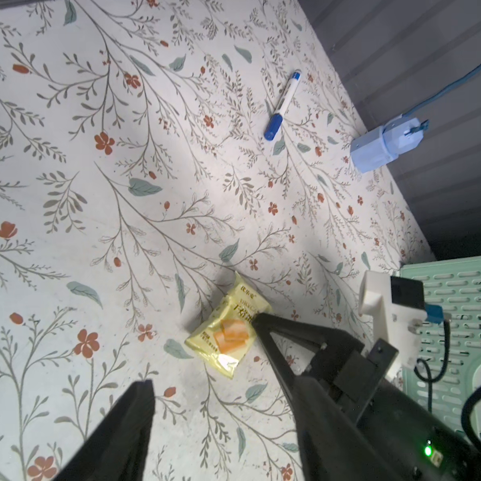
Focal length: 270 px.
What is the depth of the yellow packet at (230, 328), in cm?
25.1
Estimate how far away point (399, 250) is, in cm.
51.5
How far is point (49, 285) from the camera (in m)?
0.206
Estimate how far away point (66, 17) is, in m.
0.252
